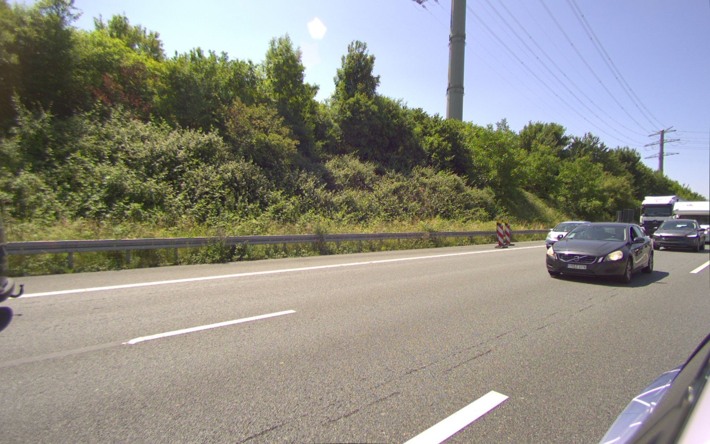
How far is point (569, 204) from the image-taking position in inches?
1833

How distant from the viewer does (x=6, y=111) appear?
16.5 m

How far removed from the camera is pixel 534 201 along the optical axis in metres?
40.7

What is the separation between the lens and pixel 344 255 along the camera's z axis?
14.4m

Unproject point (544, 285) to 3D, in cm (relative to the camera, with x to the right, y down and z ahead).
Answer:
(438, 146, 826)

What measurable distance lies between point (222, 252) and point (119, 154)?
8182mm

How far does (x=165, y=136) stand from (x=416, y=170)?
63.7 ft

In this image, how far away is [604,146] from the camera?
67677 mm

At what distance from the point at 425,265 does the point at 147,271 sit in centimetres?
805

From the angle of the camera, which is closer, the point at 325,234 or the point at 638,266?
the point at 638,266

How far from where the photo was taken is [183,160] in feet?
55.9

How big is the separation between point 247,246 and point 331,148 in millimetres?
16678

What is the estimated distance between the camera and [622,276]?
8921 mm

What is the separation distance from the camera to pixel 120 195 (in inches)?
551

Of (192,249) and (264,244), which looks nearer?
(192,249)

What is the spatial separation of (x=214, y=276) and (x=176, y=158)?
972 centimetres

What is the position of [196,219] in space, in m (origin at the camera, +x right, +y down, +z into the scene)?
(-6.07, 0.07, 14.45)

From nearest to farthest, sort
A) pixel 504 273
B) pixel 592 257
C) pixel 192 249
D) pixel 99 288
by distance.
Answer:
pixel 99 288, pixel 592 257, pixel 504 273, pixel 192 249

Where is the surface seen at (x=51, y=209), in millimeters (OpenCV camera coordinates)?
(-10353, -257, 12718)

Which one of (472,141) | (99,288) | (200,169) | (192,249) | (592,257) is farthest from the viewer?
(472,141)

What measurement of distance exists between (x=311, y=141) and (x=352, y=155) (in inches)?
169

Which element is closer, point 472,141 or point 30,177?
point 30,177

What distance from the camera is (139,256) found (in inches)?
442
